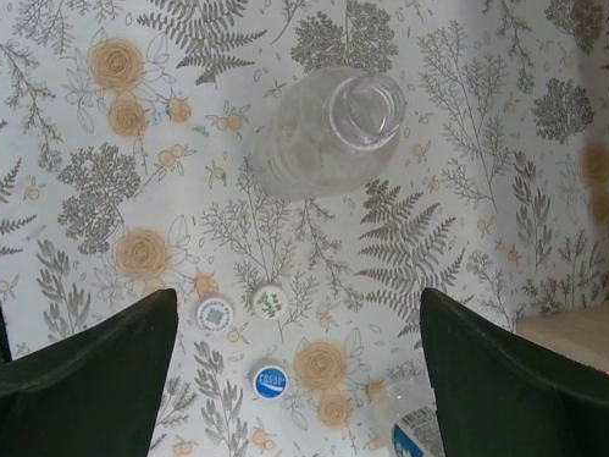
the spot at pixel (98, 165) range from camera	367 mm
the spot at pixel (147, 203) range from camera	375 mm
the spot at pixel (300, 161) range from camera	239 mm
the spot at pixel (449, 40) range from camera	416 mm
